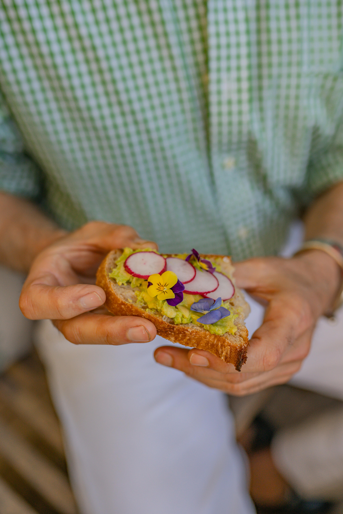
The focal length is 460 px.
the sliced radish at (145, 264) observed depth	13 in
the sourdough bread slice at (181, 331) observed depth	13 in
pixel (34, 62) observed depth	16 in
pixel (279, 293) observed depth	15 in
